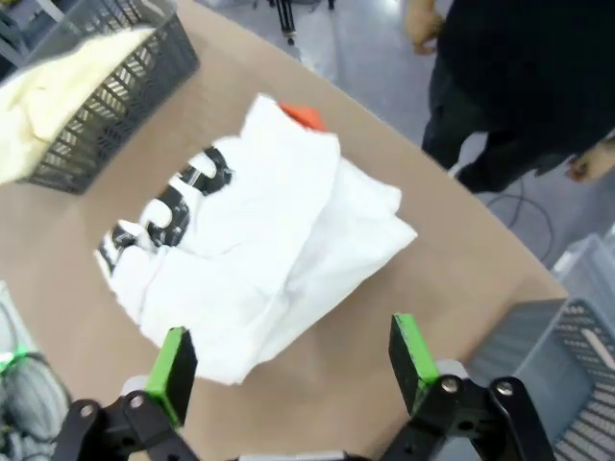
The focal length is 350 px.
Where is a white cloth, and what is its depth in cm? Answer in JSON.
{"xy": [261, 252], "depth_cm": 29.9}
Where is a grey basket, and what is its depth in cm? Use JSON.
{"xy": [165, 60], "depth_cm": 39.0}
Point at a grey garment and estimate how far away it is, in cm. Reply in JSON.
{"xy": [506, 157], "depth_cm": 65.7}
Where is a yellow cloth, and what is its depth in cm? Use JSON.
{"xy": [41, 98], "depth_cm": 36.8}
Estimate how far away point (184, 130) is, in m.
0.444
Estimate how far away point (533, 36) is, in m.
0.314
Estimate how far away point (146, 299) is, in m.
0.295
